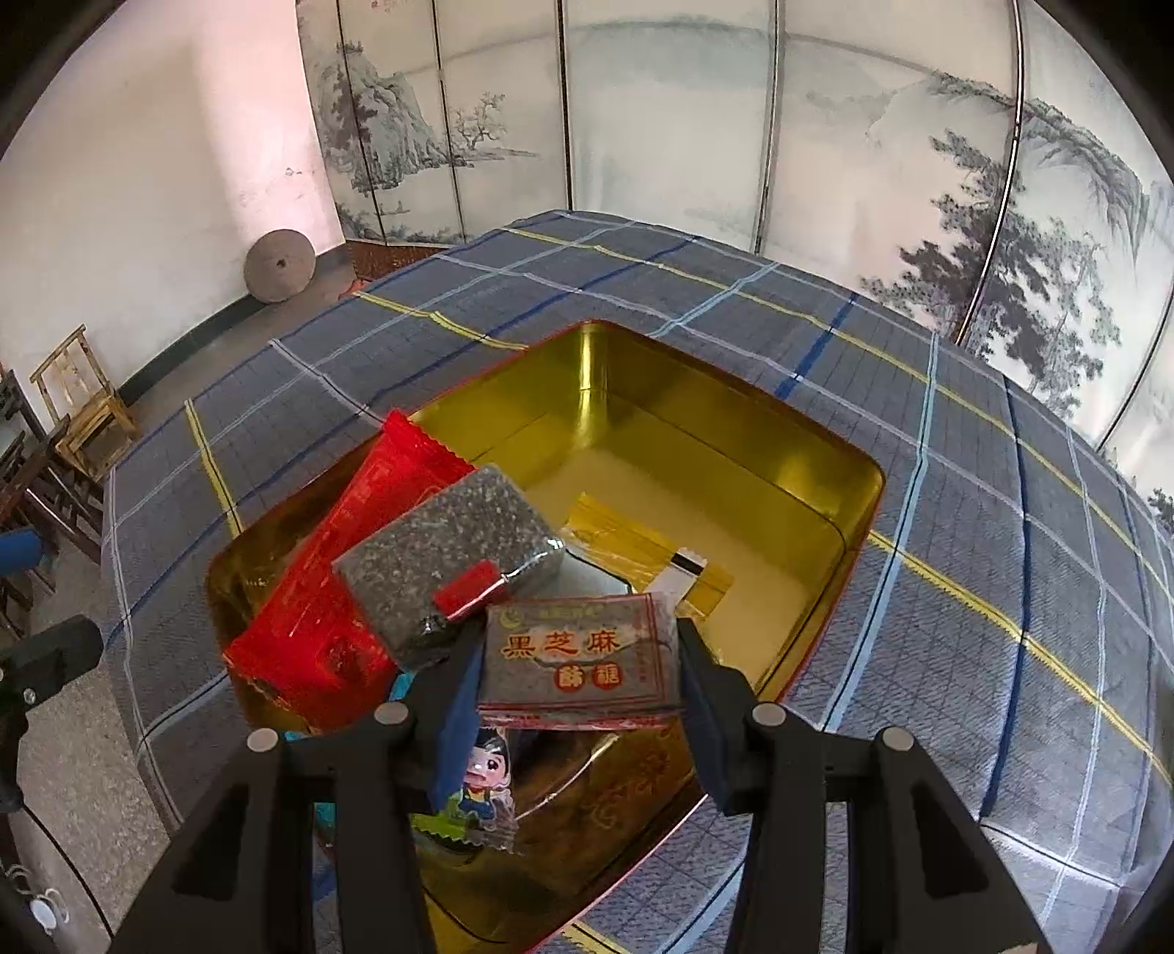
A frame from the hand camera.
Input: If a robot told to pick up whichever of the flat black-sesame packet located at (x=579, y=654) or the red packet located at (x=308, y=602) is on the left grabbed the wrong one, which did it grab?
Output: the flat black-sesame packet
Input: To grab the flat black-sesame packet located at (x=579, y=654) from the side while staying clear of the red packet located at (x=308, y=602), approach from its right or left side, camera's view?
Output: right
